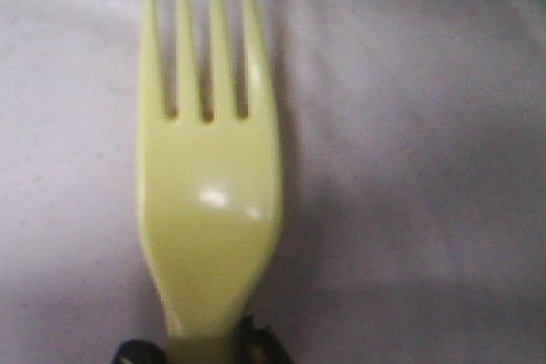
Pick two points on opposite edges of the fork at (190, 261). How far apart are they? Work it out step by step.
Actual size ≈ 2.0 cm
Endpoints: (147, 261), (268, 261)
Size in the image = 268 - 147 = 121 px
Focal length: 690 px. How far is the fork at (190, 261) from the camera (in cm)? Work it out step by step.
Depth = focal length × actual size / size in the image = 690 × 2.0 / 121 = 11.4 cm
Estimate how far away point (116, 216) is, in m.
0.128
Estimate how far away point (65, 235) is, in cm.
12.9
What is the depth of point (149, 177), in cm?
11.3
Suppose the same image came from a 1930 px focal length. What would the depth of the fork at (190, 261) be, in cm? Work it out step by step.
Depth = focal length × actual size / size in the image = 1930 × 2.0 / 121 = 31.9 cm
